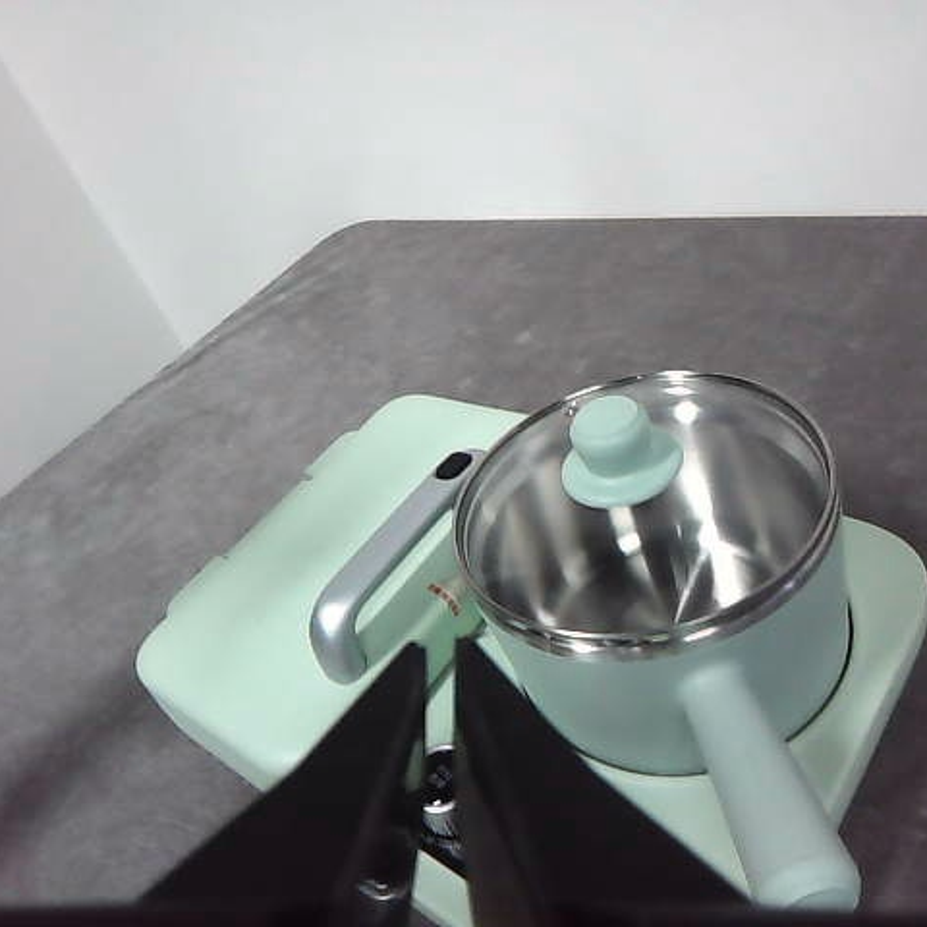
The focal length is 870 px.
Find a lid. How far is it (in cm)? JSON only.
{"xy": [698, 522], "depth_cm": 36.8}
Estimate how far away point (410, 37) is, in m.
0.906
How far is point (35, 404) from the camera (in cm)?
150.8
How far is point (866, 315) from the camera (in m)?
0.635
